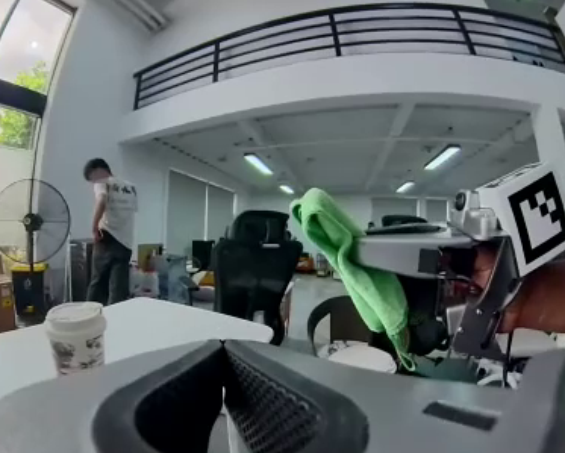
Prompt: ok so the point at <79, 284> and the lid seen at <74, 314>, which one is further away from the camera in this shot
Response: the point at <79, 284>

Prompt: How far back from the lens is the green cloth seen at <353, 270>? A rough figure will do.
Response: about 0.2 m

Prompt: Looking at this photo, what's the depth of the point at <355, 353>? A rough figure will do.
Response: about 1.2 m

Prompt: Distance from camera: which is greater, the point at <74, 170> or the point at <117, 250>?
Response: the point at <74, 170>

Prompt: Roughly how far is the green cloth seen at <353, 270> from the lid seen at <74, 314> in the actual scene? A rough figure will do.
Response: about 0.3 m

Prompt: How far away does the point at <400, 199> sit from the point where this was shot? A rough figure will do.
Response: about 6.0 m

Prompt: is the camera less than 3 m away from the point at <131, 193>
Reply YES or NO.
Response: YES

